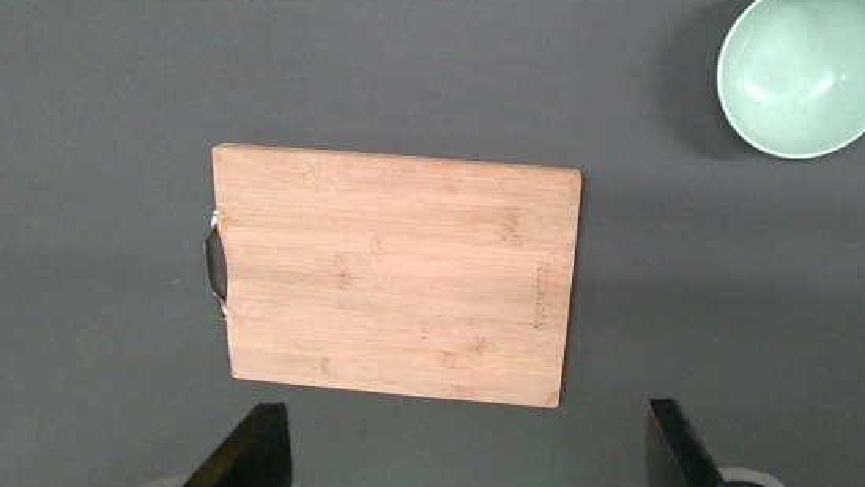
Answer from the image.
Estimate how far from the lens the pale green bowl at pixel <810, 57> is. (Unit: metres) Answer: 0.496 metres
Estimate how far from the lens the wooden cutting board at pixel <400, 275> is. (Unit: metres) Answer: 0.568 metres
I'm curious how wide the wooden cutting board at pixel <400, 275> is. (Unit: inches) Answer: 12.7 inches
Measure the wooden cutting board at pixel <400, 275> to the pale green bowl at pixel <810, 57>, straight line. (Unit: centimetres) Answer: 39.9 centimetres
